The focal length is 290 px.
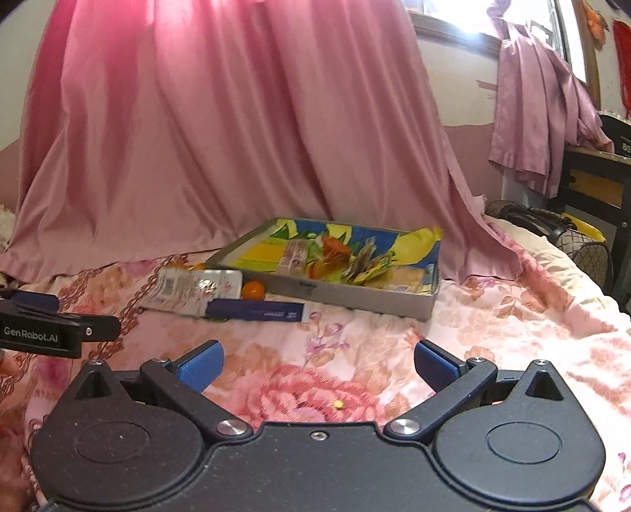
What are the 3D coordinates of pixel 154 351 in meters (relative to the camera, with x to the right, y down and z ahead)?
(-0.198, 0.095, 0.307)

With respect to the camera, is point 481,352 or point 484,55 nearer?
point 481,352

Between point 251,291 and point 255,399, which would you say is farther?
point 251,291

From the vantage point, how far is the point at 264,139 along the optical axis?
0.580 m

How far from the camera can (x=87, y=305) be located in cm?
36.9

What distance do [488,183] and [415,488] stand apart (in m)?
0.873

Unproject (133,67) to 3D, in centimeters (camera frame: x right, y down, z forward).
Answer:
(-46.6, -51.7, 49.4)

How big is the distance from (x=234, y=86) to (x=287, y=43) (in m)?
0.148

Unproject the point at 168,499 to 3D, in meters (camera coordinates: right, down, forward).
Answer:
(-0.025, 0.038, 0.033)

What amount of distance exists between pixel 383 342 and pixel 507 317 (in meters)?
0.194

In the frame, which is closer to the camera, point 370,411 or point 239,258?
point 370,411

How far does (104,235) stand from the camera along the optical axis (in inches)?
22.06

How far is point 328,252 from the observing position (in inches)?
18.02

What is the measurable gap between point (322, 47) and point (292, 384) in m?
0.579

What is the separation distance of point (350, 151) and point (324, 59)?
202 millimetres

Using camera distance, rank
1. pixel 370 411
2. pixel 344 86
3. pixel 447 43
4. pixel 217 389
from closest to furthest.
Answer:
1. pixel 370 411
2. pixel 217 389
3. pixel 344 86
4. pixel 447 43

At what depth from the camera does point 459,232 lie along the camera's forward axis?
0.525 metres

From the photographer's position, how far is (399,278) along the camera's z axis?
0.405 metres

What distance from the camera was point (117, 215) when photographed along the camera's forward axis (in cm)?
57.7

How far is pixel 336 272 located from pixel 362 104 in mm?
344

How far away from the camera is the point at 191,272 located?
0.427 meters

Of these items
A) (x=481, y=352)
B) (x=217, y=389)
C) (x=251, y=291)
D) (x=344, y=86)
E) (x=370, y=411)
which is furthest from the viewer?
(x=344, y=86)

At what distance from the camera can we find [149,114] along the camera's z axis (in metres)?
0.551
